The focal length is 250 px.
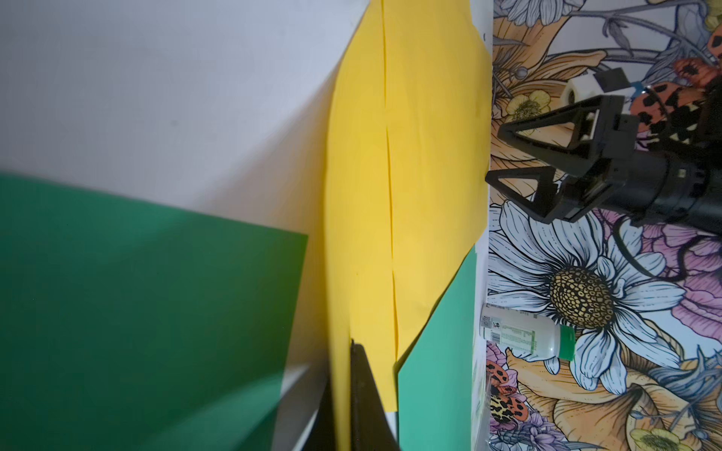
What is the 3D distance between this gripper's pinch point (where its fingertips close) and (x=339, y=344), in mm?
12

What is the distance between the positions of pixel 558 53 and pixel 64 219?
0.488m

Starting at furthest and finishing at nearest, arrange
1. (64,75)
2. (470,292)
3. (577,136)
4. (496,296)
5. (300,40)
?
(496,296) > (470,292) > (577,136) > (300,40) > (64,75)

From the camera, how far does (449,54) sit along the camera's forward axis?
0.585ft

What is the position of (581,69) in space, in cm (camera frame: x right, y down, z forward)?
(30.1, -18.4, 33.3)

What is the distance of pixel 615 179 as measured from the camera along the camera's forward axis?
0.217 m

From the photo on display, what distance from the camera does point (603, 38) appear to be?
1.032 ft

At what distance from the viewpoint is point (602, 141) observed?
21.6 centimetres

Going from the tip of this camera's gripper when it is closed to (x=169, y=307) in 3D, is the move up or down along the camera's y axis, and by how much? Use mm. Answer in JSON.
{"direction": "up", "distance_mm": 35}

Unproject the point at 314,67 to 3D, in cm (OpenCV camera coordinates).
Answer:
(-1.1, -4.0, 7.2)

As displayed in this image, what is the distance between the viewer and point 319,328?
0.272 feet

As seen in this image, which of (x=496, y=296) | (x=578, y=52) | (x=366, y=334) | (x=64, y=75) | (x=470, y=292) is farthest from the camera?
(x=496, y=296)

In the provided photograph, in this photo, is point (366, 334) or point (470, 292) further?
point (470, 292)

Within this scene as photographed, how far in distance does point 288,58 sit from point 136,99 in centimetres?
3.5

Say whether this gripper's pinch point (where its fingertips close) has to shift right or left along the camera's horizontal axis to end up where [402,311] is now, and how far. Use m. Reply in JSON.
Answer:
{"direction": "right", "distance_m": 0.026}

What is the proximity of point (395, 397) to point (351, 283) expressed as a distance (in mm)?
82

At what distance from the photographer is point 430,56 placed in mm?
146

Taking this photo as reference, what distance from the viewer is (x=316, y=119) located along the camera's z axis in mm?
74

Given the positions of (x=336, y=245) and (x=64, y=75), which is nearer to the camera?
(x=64, y=75)

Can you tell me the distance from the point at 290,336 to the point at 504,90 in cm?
45.4

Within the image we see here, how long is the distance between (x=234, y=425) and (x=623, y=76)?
0.414 meters

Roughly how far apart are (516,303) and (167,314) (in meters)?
0.560

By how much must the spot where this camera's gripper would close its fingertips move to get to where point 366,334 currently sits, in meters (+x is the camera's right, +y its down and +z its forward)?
(0.006, -0.004, 0.012)

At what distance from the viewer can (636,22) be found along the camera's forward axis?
0.973 ft

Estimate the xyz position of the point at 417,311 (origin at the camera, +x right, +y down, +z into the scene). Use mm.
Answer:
(39, 53, 153)

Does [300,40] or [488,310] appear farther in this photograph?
[488,310]

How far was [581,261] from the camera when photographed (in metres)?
0.395
